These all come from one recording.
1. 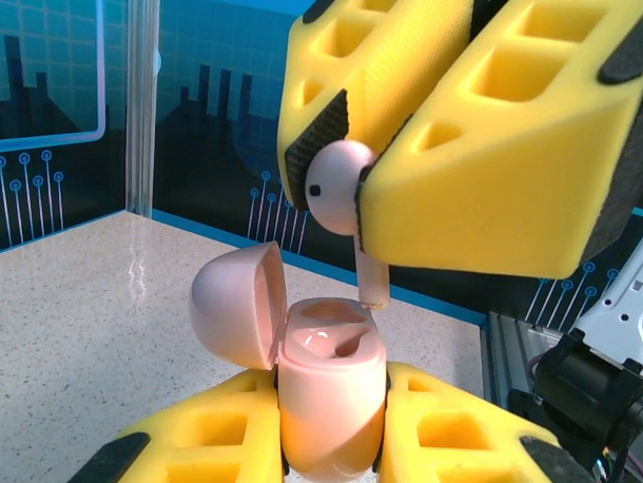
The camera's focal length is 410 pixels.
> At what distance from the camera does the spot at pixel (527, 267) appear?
2.6 in
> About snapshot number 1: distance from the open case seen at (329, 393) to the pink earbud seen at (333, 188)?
1.3 in
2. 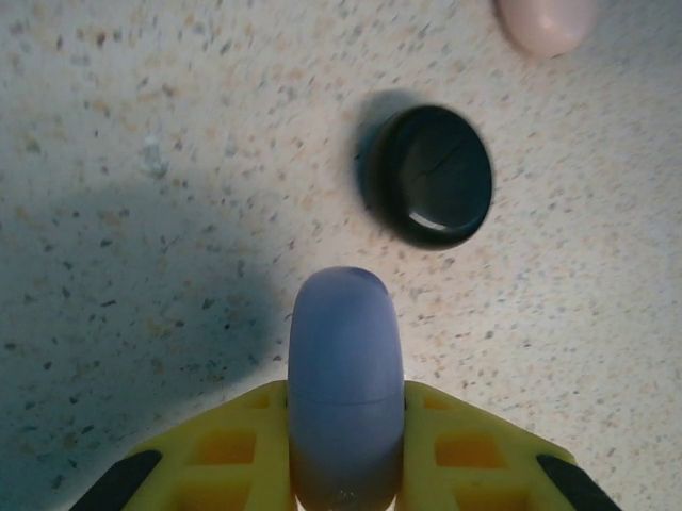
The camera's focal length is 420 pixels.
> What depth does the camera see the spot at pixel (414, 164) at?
5.1 in
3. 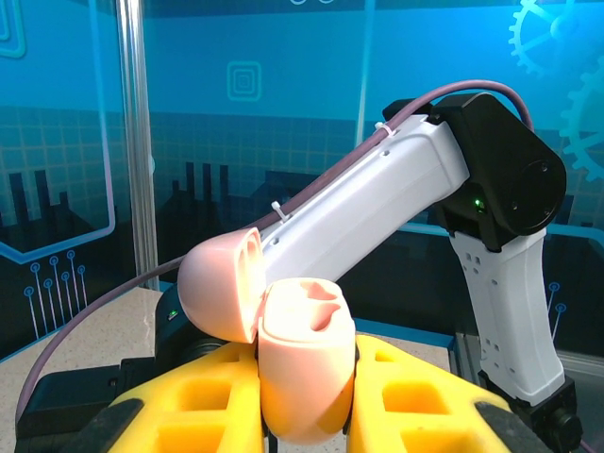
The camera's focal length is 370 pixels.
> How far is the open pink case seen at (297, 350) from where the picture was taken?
2.6 in
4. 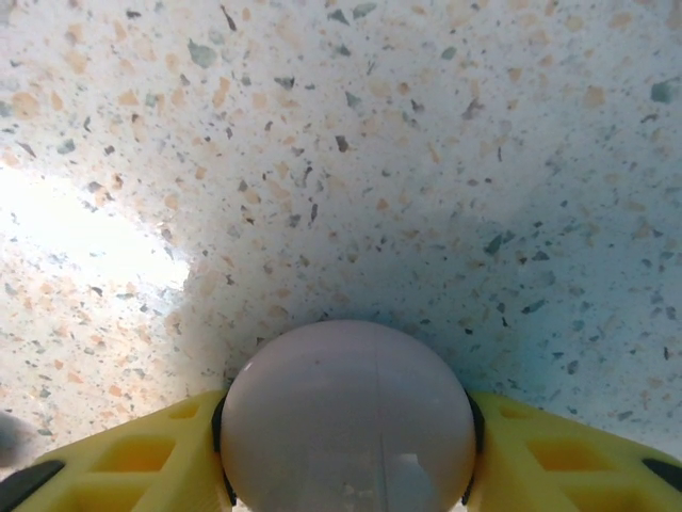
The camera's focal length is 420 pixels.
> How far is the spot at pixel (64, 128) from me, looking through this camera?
2.9 in
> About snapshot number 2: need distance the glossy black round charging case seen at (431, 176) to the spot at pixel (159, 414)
4.1 in
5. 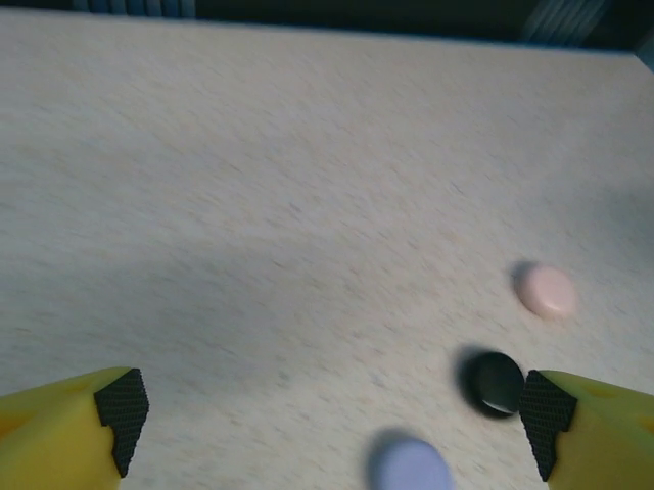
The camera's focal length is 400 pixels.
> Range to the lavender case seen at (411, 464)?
9.4 in
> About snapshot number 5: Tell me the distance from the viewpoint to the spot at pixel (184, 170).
13.2 in
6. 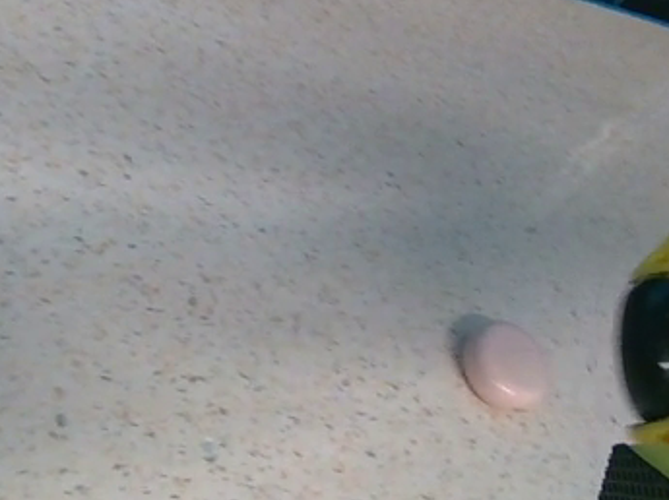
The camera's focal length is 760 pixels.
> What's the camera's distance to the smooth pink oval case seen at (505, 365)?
16.2 in
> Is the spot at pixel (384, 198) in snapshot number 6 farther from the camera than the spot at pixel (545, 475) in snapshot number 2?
Yes
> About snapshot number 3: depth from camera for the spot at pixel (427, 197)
10.0 in
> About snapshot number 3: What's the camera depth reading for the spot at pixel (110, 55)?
29.6 in
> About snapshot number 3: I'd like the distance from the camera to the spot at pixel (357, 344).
3.3 in
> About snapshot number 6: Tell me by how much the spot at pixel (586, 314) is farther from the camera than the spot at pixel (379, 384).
4.4 in
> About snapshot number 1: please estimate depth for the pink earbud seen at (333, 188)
2.6 in
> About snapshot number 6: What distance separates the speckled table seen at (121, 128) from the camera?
15.3 in
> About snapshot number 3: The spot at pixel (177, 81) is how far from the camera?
31.0 in
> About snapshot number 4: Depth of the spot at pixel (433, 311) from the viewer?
3.3 in
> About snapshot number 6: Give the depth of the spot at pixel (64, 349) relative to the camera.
12.3 in
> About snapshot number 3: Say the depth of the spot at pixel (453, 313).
28.8 in
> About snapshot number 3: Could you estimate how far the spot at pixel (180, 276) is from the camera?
3.1 in
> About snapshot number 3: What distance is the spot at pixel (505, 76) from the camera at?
24.1 in
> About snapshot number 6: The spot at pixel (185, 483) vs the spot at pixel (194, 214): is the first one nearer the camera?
Yes
